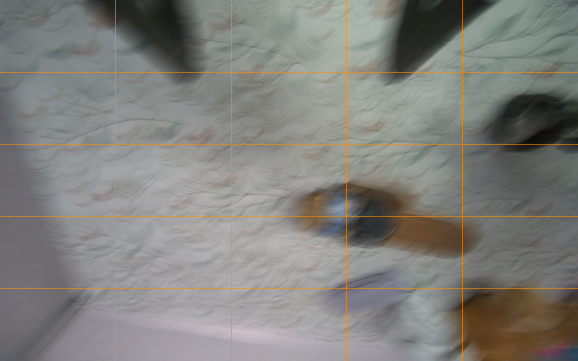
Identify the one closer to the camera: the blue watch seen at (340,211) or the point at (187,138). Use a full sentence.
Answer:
Depth-wise, of the blue watch seen at (340,211) and the point at (187,138), the nearer is the blue watch seen at (340,211).
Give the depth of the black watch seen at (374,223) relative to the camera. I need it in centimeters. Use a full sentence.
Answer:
Seen from the camera, the black watch seen at (374,223) lies at a depth of 26.4 cm.
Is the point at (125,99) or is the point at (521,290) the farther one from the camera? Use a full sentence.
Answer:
Depth comparison of the point at (125,99) and the point at (521,290): the farther is the point at (521,290).
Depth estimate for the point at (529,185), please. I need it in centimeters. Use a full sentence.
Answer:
From where the picture was taken, the point at (529,185) is about 34.9 cm away.
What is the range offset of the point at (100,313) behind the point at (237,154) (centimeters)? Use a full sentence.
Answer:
Along the depth axis, the point at (100,313) lies beyond the point at (237,154) by 19.0 cm.
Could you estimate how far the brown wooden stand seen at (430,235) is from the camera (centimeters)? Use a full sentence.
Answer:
The brown wooden stand seen at (430,235) is at a depth of 28.8 cm.
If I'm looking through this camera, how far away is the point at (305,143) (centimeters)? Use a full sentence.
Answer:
The point at (305,143) appears at a camera distance of 31.4 cm.
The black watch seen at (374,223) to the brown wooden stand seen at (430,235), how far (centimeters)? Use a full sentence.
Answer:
The segment joining the black watch seen at (374,223) and the brown wooden stand seen at (430,235) has a length of 9.6 cm.
